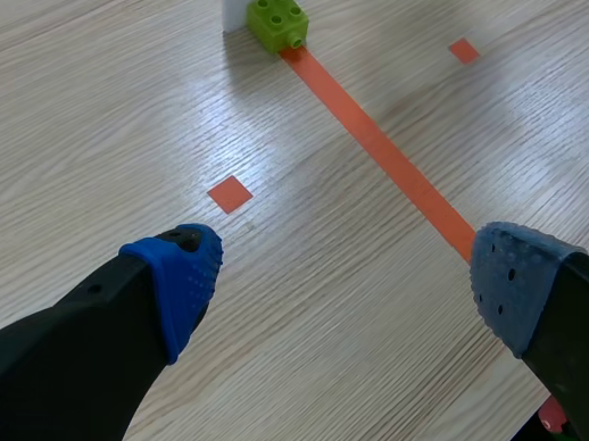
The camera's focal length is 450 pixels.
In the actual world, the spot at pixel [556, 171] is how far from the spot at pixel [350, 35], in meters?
0.175

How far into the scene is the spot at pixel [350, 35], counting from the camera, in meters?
0.328

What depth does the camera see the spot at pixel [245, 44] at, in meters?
0.316

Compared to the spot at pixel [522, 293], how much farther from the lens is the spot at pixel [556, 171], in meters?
0.200

